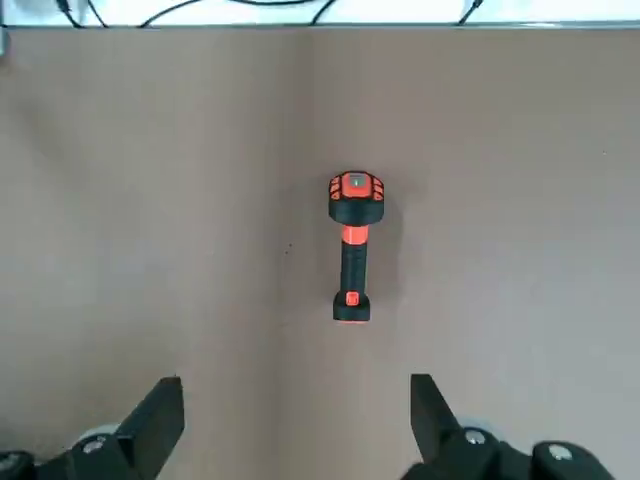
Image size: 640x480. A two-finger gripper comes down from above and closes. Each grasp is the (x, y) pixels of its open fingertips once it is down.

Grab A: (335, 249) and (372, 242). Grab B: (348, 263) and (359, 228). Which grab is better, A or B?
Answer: A

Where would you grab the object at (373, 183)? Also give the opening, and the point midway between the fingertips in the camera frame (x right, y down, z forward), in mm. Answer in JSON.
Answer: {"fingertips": [[334, 243], [374, 245]], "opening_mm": 52, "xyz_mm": [43, 4, 501]}

